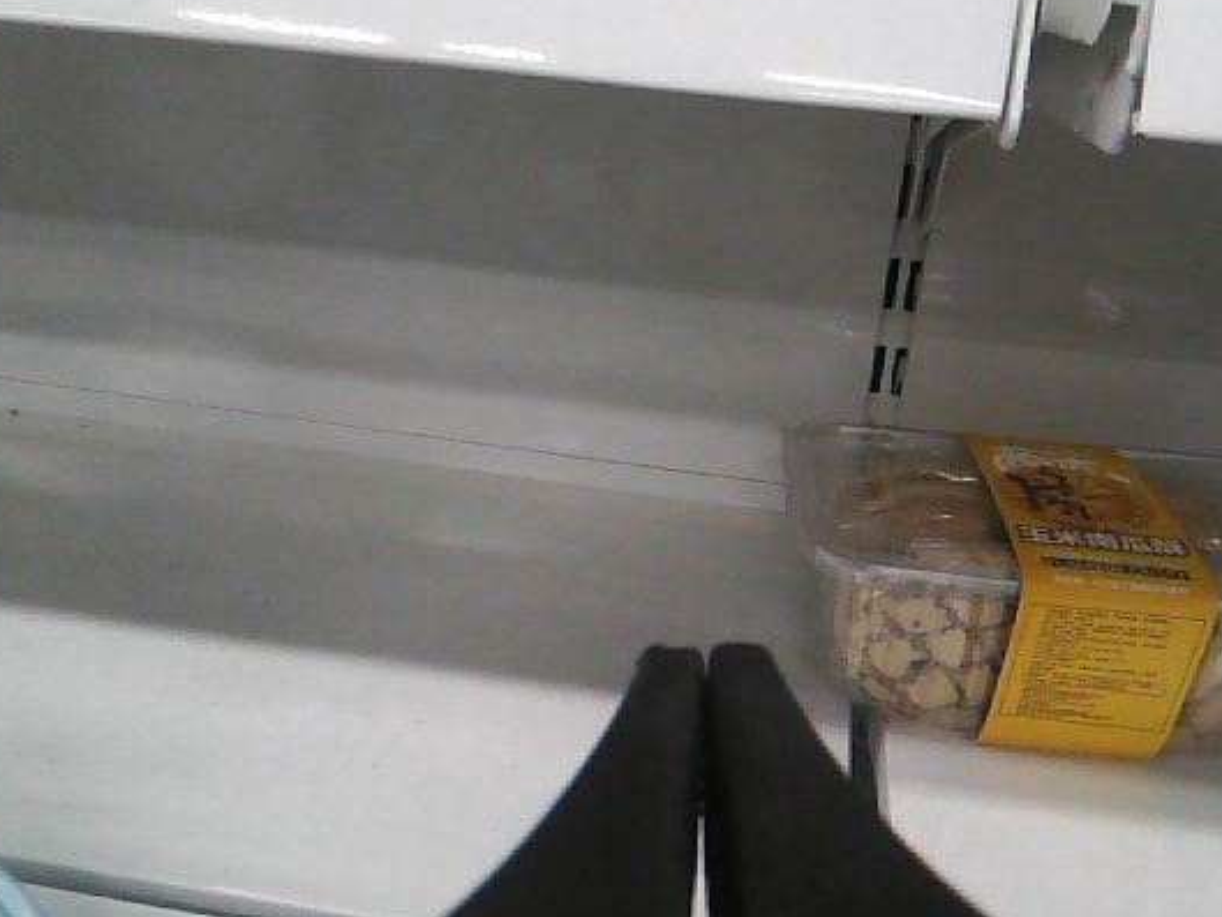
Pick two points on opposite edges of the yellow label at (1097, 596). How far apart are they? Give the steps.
True size ~ 7.2 cm
Edges: (1019, 599), (1217, 592)
Size in the image = sqrt((1217 - 1019)**2 + (599 - 592)**2) = 198 px
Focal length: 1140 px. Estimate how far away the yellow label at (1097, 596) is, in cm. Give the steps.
Distance from the camera = focal length * true size / size in the image = 1140 * 7.2 / 198 = 41.5 cm
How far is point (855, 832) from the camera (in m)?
0.081
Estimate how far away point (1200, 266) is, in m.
0.584
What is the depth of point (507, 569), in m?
0.585
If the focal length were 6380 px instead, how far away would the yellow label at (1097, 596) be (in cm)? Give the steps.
Distance from the camera = focal length * true size / size in the image = 6380 * 7.2 / 198 = 232.0 cm
